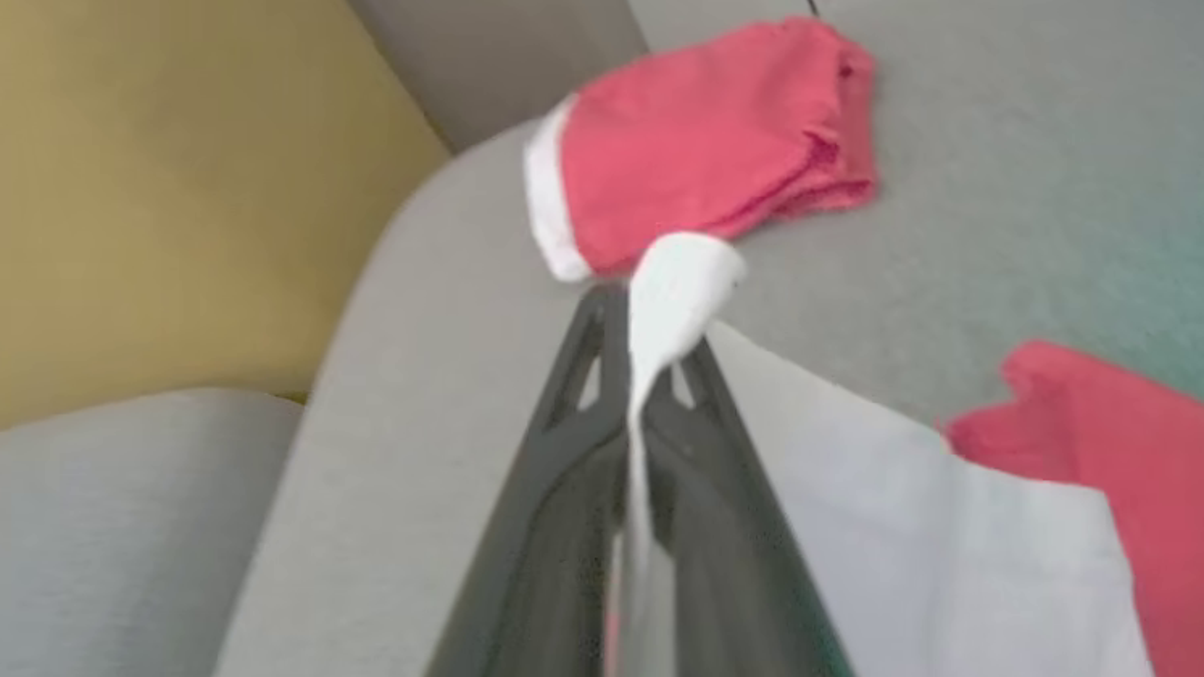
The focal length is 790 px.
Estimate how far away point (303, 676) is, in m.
0.296
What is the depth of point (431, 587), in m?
0.294
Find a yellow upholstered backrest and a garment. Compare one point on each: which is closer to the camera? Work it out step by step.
Yellow upholstered backrest: at (18, 142), depth: about 47.4 cm
Garment: at (713, 139), depth: about 36.5 cm
Depths: 36.5 < 47.4
Answer: garment
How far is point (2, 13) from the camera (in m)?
0.440
